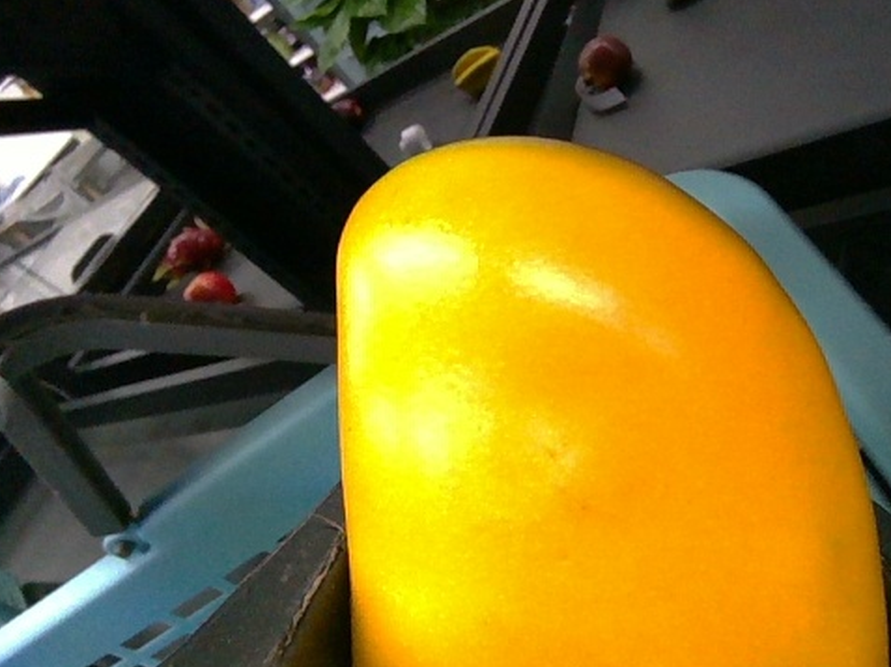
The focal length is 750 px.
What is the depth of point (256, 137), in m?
0.770
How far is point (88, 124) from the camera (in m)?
0.744
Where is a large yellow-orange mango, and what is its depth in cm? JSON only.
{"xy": [578, 430], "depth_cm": 6.6}
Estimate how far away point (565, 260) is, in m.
0.069
